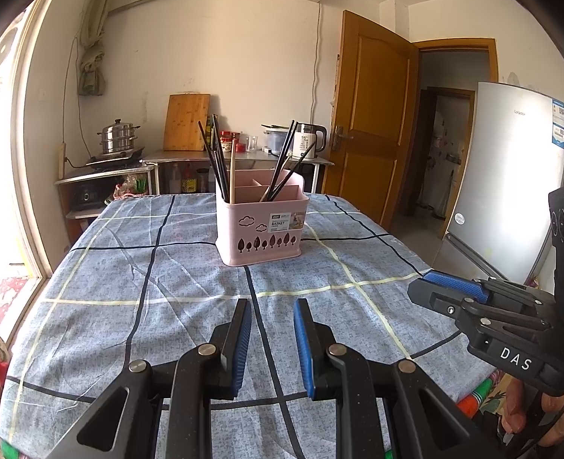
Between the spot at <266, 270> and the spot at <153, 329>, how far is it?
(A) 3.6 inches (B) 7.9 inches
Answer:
(B) 7.9 inches
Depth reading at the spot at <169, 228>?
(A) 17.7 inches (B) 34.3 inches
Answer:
(A) 17.7 inches
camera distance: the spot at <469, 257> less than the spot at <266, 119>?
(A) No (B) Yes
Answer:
(B) Yes
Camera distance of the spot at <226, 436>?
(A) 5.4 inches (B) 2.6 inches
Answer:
(A) 5.4 inches
